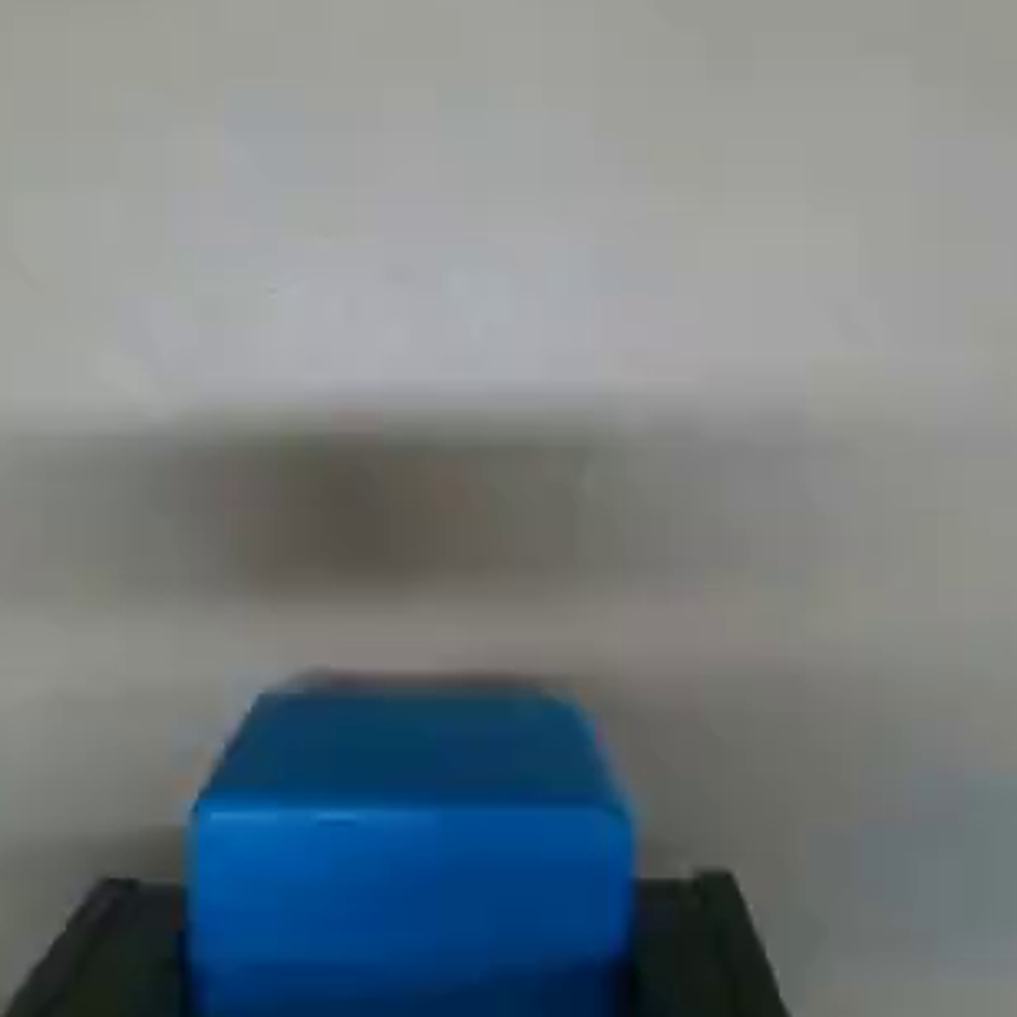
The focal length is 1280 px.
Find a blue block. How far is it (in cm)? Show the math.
Pixel: (411, 853)
Edge pixels: (189, 949), (622, 949)
Span in the image = 622 - 189 = 433 px
Physical span ≈ 4.3 cm
Distance = focal length * physical span / span in the image = 1280 * 4.3 / 433 = 12.7 cm
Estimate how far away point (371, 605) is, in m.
0.210
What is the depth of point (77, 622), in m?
0.207
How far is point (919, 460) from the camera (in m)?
0.213
